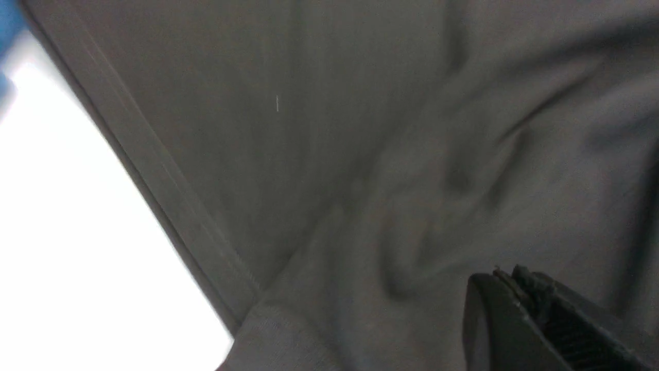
does the spot at pixel <373, 350> exceed 100 mm in distance from the camera Answer: Yes
Camera-to-spot at pixel <237, 82> range? Answer: 316 mm
Estimate how far from the lens the spot at pixel <141, 331> is. Answer: 299 mm
What depth would a depth sensor at the camera report for the spot at pixel <599, 36>? Answer: 305 mm
